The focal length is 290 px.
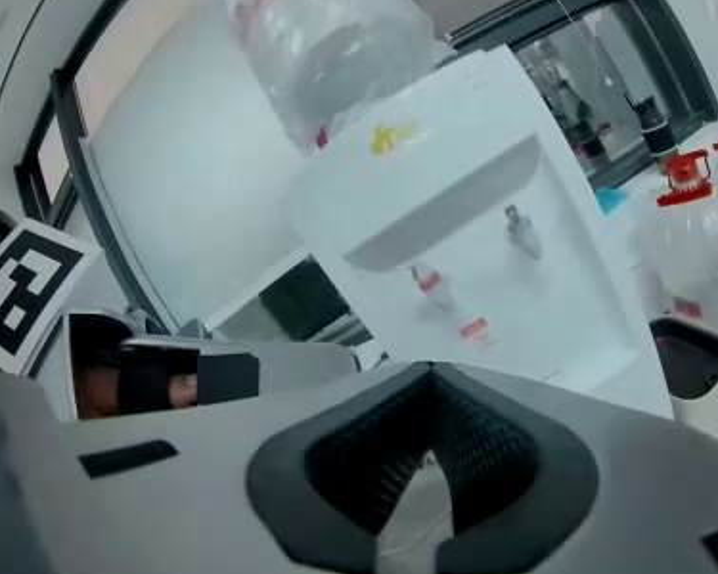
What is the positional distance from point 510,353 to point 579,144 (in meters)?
1.15

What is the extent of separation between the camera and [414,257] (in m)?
0.33

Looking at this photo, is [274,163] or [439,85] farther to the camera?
[274,163]

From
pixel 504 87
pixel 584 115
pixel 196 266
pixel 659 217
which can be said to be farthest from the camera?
pixel 196 266

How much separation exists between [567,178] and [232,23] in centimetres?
51.4

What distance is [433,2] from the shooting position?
693mm

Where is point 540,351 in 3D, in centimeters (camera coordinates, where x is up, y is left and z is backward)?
(-9.4, -23.1, -33.3)

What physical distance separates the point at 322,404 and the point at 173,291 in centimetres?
162.8

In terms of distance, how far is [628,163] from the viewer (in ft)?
2.22

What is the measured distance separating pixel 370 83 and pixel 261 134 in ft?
2.86

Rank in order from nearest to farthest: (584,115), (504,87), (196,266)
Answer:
(504,87)
(584,115)
(196,266)

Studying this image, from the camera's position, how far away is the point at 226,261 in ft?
4.14

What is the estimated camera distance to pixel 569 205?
246 millimetres

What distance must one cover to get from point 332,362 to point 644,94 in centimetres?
159.0

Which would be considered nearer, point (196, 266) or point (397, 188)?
point (397, 188)

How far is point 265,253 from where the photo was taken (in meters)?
1.20

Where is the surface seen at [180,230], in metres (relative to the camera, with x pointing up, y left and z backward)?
(0.224, 0.823, -1.277)

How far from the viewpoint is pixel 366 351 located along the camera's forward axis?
100.6 centimetres

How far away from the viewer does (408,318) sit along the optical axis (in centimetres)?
35.1

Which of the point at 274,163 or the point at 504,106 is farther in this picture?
the point at 274,163

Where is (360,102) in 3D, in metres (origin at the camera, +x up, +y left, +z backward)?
(0.224, 0.007, -0.314)

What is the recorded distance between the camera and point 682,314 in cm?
40.2

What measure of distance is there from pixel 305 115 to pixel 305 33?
103 millimetres
